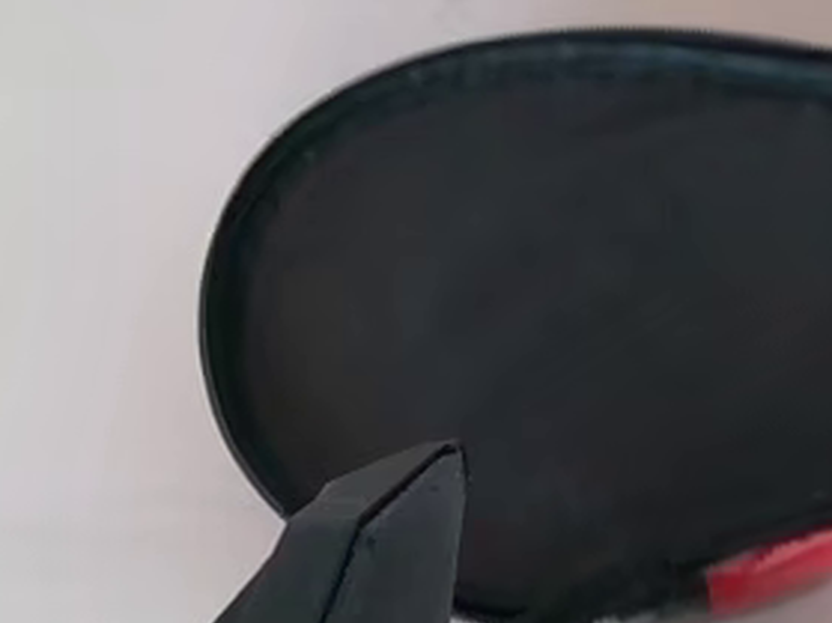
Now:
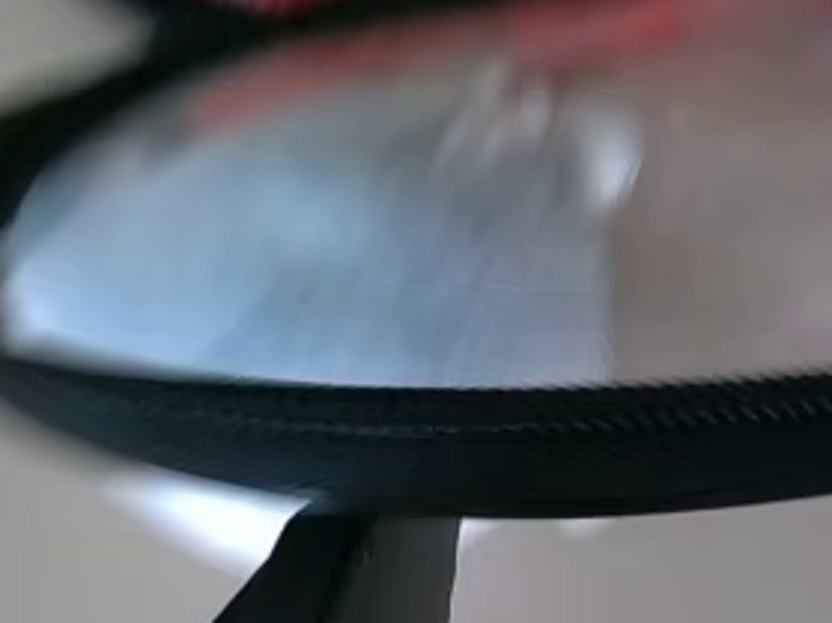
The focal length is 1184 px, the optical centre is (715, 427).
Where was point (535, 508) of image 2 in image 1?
on the gripper
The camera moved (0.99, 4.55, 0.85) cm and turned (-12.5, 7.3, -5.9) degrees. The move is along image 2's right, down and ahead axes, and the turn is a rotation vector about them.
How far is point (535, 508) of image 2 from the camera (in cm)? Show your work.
Match in image 1: it moves with the camera, so can't triangulate
Depth ≈ 10.4 cm
